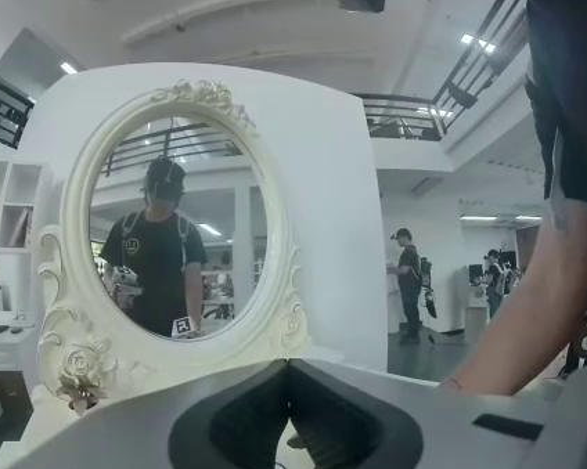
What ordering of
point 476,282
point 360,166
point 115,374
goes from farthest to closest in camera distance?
1. point 476,282
2. point 360,166
3. point 115,374

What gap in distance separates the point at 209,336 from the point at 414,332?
11.950 ft

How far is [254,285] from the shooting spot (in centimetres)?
57.6

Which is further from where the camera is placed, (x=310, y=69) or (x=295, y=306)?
(x=310, y=69)

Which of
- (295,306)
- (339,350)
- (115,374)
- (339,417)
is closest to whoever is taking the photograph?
(339,417)

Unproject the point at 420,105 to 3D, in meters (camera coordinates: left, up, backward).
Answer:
(-2.093, 2.184, -2.991)

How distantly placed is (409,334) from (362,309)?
3.019m

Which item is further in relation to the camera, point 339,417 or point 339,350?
point 339,350

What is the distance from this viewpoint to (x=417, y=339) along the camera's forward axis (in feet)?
9.654

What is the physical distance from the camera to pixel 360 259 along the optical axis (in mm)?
868

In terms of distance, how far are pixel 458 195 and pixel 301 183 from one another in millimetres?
4378

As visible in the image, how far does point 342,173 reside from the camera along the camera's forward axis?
36.89 inches

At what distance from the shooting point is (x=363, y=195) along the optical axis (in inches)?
36.82

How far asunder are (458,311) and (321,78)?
5.198m

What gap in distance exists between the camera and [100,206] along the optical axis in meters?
0.327

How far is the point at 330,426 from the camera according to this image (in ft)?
0.214

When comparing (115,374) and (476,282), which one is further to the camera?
(476,282)

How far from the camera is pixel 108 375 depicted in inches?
9.82

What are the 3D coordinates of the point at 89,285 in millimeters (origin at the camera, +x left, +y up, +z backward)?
(354, -78, -262)

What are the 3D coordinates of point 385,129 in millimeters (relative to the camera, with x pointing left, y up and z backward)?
(-1451, 1689, -3074)

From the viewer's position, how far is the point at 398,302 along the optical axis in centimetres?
313.9

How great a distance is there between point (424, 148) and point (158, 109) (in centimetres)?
327.5

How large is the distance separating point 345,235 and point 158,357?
2.535ft
